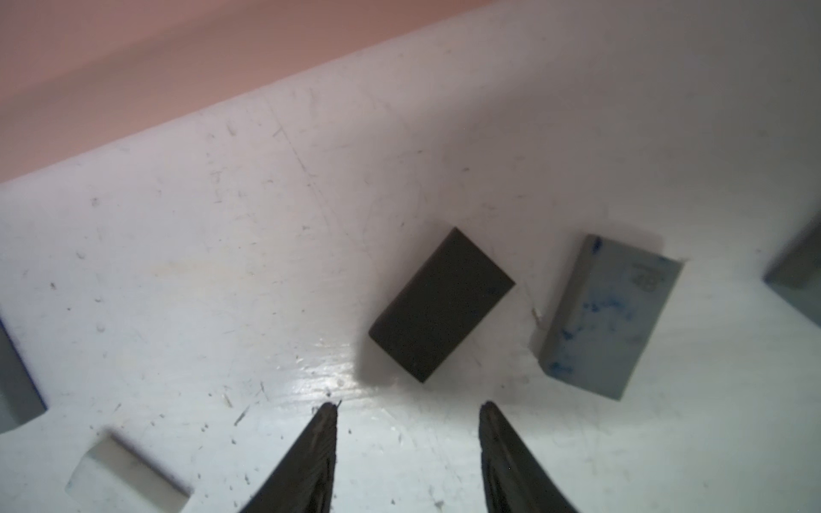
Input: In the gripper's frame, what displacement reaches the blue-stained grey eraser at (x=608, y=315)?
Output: right: 0.061 m, up: 0.032 m, forward: 0.010 m
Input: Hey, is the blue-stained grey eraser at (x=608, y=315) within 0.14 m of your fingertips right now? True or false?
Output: true
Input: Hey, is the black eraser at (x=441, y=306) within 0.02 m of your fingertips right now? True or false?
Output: false
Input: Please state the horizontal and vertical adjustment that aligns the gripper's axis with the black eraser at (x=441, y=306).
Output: right: 0.010 m, up: 0.030 m
